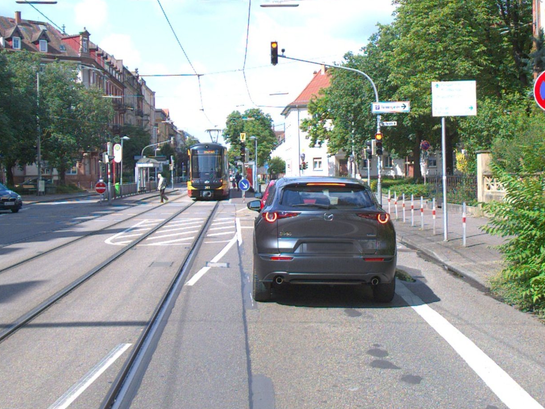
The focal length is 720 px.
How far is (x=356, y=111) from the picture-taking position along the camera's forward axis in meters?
48.8

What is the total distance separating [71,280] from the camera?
11.0 metres

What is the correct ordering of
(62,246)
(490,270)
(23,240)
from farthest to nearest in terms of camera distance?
(23,240) → (62,246) → (490,270)

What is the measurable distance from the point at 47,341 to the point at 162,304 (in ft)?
6.75

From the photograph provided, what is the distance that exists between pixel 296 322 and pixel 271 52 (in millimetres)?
21023

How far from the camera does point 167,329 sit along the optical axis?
732 cm

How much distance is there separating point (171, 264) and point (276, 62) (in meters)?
16.4

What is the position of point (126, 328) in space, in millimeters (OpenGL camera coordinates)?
(-1488, -1200, -7446)

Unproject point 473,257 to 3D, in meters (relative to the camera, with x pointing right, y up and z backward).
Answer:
(3.90, -0.98, -13.92)

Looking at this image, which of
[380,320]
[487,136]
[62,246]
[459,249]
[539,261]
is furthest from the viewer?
[487,136]

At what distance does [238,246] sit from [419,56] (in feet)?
72.1

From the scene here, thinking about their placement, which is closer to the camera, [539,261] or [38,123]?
[539,261]

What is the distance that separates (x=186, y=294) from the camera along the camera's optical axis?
31.1ft

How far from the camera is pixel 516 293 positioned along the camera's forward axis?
9.33 m

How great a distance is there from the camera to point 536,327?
302 inches

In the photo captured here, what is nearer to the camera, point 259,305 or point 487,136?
point 259,305

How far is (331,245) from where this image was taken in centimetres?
854

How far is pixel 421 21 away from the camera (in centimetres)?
3517

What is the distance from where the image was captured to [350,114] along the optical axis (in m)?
47.7

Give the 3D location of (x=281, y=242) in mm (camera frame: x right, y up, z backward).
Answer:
(105, -426, -8469)

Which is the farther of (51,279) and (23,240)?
(23,240)

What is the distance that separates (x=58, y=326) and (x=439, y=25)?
1277 inches

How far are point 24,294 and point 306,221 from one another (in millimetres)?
4025
